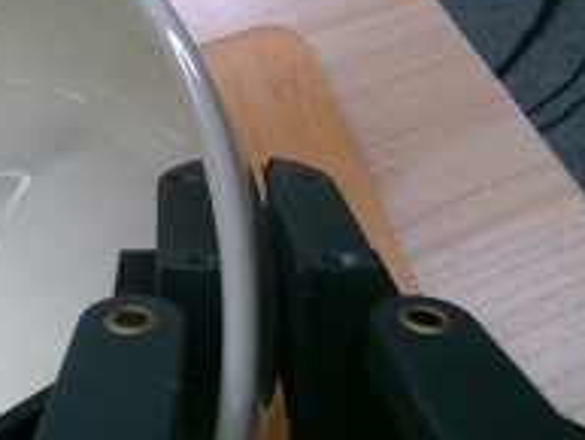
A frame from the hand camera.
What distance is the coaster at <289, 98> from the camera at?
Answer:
7.3 inches
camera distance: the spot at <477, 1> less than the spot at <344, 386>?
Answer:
no
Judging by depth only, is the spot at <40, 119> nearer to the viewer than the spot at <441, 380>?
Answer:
no
